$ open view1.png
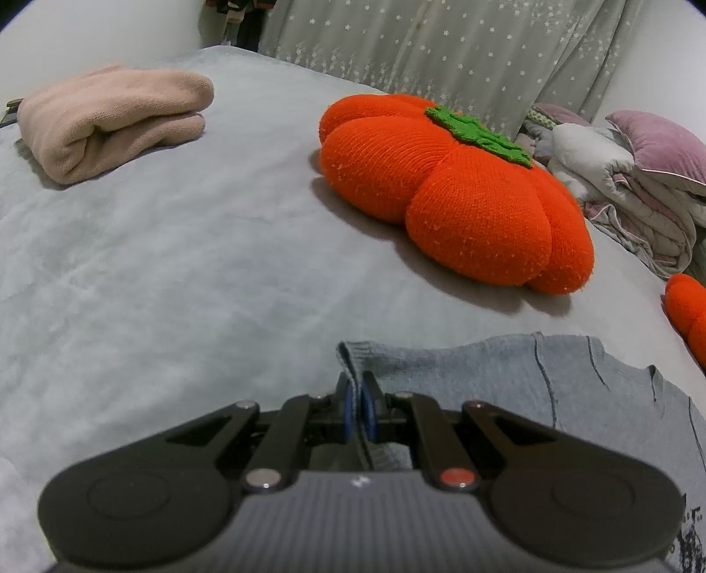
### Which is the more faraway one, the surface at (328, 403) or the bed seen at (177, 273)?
The bed seen at (177, 273)

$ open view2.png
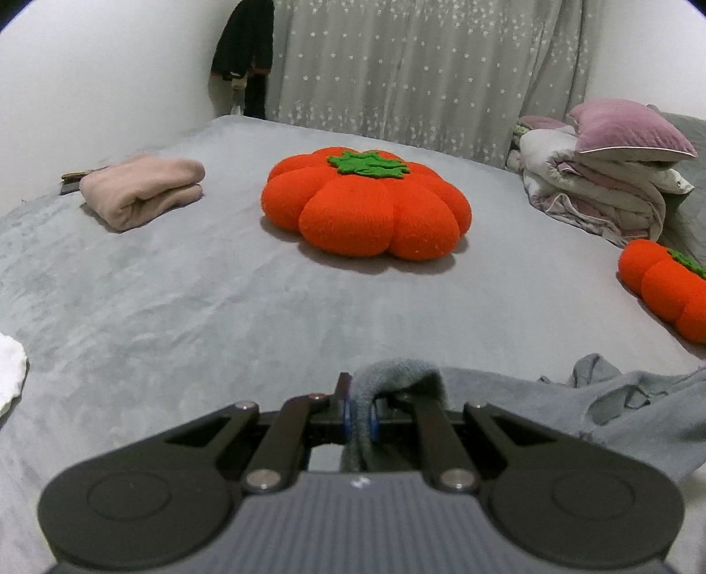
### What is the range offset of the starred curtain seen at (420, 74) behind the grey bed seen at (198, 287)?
149.6 cm

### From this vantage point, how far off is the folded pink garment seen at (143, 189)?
49.1 cm

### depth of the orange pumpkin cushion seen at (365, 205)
46.4 cm

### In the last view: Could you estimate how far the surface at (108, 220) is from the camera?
46.8 cm

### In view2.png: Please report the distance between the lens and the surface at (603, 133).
67.3 cm

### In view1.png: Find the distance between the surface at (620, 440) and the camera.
20.7 cm

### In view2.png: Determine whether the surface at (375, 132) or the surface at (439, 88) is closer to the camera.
The surface at (439, 88)

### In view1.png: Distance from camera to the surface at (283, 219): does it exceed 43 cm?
No

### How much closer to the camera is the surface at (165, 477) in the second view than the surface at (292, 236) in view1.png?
20.6 cm

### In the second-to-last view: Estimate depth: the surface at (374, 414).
9.9 cm

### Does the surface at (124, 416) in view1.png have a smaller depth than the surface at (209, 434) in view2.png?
No

